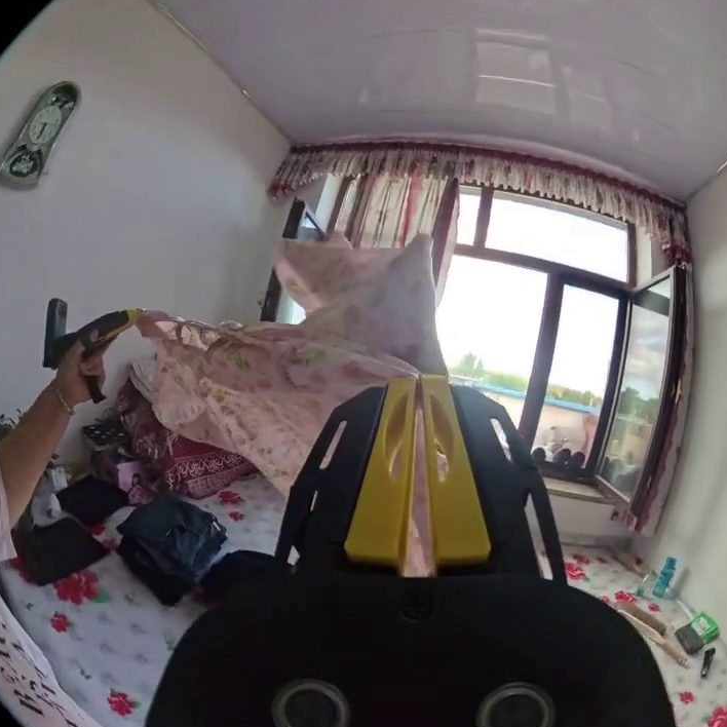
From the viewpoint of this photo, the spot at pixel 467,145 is 160 centimetres away.
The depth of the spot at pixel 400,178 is 175 centimetres.
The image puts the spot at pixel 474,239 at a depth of 185 centimetres.
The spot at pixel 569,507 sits 132 centimetres from the camera.
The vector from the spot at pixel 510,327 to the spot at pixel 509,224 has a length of 77 centimetres.
